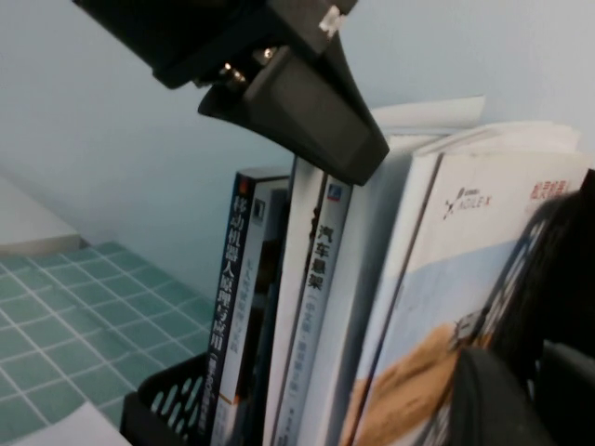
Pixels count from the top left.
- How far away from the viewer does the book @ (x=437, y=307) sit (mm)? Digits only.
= 297
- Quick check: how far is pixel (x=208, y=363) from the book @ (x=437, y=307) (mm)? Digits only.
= 144
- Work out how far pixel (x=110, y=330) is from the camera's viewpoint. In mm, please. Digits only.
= 606
